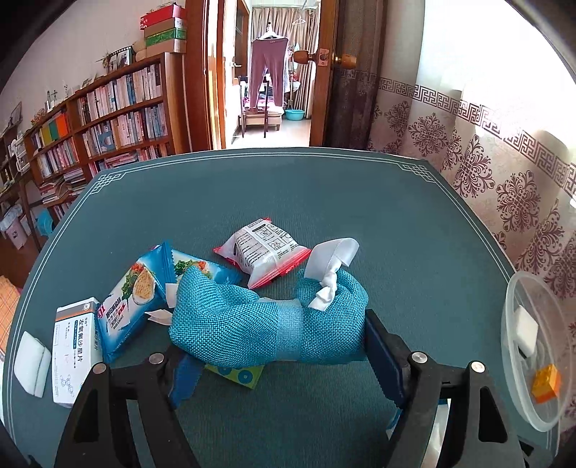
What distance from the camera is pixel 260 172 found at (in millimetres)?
326

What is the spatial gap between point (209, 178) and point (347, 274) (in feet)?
0.919

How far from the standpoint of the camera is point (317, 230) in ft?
0.810

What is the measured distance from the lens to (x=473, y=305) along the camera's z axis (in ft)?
0.606

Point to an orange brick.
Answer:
[547,383]

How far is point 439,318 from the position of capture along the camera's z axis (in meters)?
0.177

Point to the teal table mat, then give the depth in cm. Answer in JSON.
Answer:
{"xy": [323, 202], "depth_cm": 28.3}

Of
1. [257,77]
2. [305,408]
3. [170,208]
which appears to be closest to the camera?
[305,408]

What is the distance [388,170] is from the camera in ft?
1.209

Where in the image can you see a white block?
(525, 324)

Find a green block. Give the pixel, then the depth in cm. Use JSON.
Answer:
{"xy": [237, 376], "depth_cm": 13.0}

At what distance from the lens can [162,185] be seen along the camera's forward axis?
30.0 centimetres

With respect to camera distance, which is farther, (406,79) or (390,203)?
(406,79)

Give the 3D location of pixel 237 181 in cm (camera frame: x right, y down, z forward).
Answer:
(-7.7, -10.4, 30.6)

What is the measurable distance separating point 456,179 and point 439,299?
34.2cm

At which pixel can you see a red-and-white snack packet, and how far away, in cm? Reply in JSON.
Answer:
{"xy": [262, 256], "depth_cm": 18.3}

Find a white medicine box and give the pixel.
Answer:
[72,346]

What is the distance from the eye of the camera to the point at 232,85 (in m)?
2.157

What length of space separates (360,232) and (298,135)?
3.077 m

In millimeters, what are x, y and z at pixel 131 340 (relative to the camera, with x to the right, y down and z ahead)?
(-137, 75, 146)

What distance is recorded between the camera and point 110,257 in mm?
202

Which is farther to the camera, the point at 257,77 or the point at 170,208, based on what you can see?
the point at 257,77

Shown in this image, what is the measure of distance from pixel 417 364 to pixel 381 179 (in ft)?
1.115
